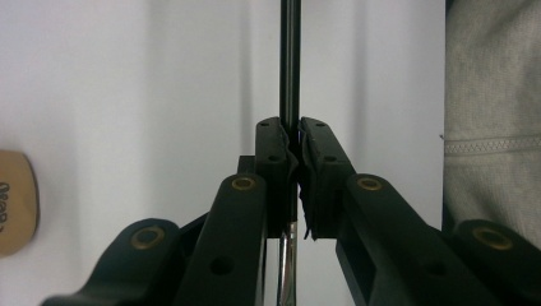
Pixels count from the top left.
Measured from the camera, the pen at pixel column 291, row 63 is 0.09 meters away.
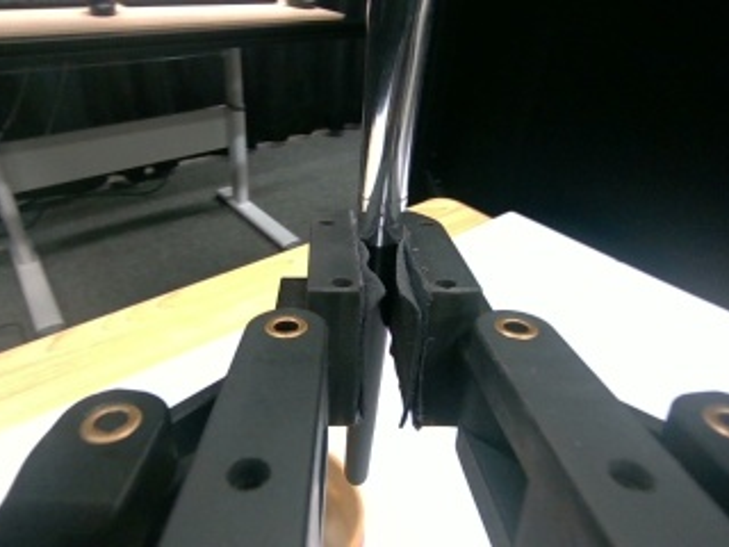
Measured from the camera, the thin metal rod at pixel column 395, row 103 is 0.09 meters away.
